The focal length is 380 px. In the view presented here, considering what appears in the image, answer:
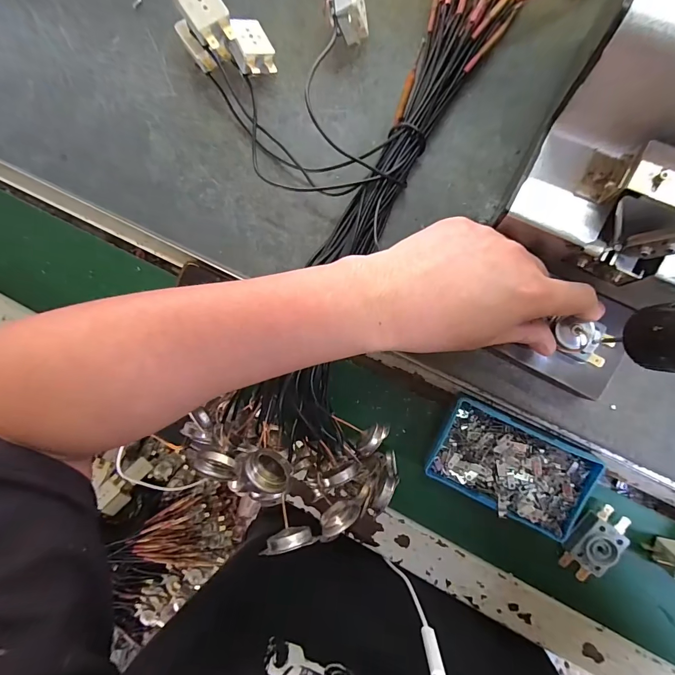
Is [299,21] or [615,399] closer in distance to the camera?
[615,399]

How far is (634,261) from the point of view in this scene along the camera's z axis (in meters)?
0.21

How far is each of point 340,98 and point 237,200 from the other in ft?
0.40

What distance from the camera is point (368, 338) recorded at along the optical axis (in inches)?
7.80

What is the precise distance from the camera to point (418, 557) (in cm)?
32.6

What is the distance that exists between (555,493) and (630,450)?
62 millimetres

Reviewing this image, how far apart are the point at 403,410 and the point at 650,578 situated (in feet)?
0.77

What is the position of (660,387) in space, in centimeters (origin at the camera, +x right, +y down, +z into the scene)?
(23.0, 3.5, 27.0)

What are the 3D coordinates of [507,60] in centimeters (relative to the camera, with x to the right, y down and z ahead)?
(13.5, -21.9, 30.1)

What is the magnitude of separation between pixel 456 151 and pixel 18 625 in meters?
0.38

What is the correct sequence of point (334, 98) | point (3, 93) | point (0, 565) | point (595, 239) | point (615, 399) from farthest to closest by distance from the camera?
point (3, 93), point (334, 98), point (615, 399), point (595, 239), point (0, 565)

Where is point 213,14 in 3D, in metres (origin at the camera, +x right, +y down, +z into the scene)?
(-0.094, -0.244, 0.287)

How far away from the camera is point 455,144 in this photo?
307 millimetres

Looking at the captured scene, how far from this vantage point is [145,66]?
0.35m

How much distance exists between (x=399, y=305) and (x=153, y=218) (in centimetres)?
27.5

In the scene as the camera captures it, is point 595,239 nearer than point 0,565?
No

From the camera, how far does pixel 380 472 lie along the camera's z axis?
27.9 cm

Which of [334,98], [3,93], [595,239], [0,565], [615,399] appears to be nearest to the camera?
[0,565]

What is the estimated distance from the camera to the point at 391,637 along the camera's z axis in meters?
0.31

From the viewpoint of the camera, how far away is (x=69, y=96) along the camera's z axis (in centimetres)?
36.6

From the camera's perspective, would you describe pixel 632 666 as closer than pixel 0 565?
No

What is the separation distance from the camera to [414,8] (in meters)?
0.32

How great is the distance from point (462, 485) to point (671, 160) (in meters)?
0.25
